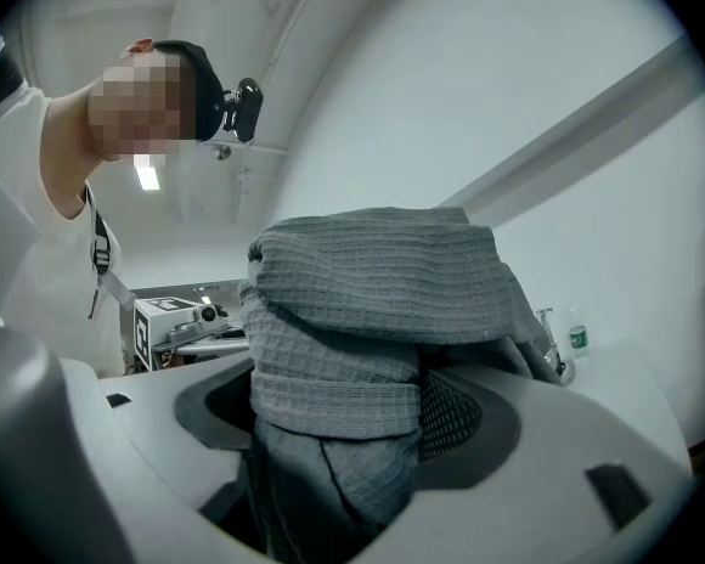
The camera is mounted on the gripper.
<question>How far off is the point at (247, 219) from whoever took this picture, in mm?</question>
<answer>2714 mm.</answer>
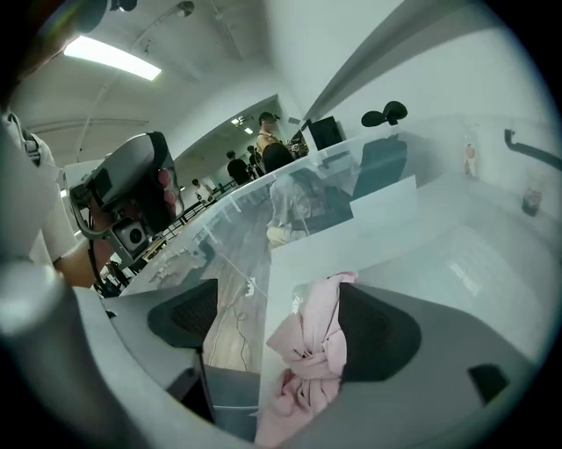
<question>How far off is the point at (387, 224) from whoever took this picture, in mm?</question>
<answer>251 mm.</answer>
